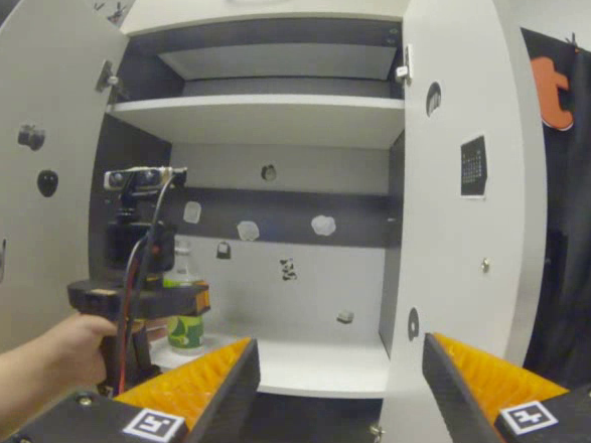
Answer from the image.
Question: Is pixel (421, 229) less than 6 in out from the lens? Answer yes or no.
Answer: No.

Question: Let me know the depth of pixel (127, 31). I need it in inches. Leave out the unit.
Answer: 16.6

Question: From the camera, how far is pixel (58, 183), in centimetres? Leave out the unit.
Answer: 35.8

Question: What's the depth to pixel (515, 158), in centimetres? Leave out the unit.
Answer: 13.4

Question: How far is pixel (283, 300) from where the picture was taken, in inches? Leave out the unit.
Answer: 27.1

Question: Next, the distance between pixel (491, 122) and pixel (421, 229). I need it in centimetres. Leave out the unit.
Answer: 17.5

